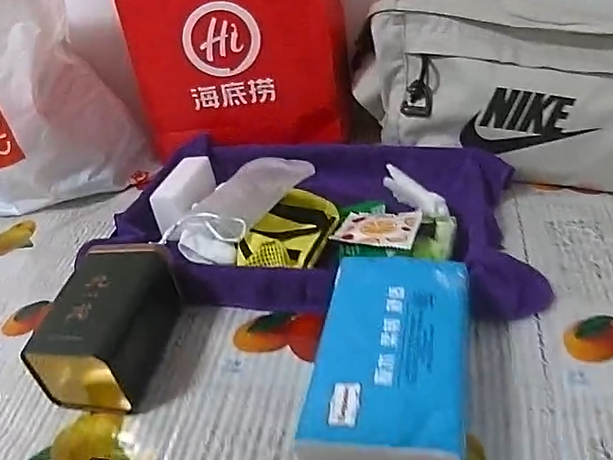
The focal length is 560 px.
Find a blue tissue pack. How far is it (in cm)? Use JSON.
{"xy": [385, 406], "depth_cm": 28.9}
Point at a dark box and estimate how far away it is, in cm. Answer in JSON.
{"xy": [98, 344], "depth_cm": 33.6}
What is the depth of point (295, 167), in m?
0.488
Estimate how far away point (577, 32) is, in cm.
47.4
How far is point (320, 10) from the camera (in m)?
0.502
